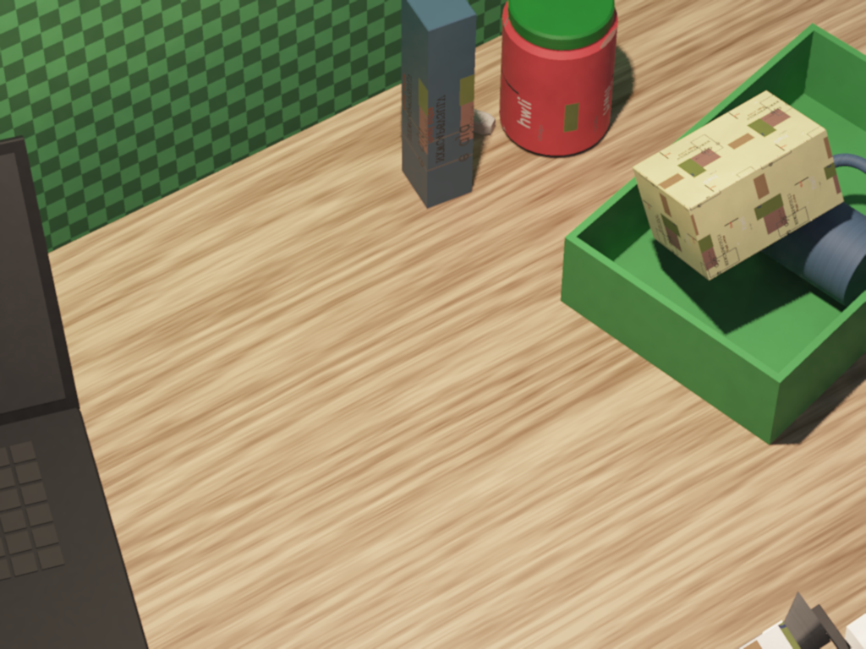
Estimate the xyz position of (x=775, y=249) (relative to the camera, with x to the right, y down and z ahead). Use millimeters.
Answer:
(257, -56, 2104)

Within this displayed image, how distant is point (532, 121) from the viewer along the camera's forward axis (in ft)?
7.15

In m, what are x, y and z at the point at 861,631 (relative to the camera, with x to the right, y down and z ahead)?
(0.232, 0.166, 1.513)

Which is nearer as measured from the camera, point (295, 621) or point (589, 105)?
point (295, 621)

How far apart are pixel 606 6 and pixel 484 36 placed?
347 millimetres

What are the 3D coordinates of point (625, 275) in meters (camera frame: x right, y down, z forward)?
(0.140, -0.035, 2.037)

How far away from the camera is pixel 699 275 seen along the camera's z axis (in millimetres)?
2131

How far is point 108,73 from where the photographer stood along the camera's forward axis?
2206 millimetres

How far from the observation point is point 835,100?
2.23m

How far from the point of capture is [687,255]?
2044mm

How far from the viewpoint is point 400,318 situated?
2107 millimetres

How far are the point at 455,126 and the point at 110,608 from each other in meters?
0.46

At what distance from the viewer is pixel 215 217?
216.8 cm

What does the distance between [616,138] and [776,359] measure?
0.821 ft

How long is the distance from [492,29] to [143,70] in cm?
37.2

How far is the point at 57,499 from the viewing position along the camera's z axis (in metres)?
1.99

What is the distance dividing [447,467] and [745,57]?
47.8 cm

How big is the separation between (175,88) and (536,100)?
308 millimetres

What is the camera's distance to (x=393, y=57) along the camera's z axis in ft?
7.90

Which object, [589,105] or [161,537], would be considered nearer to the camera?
[161,537]
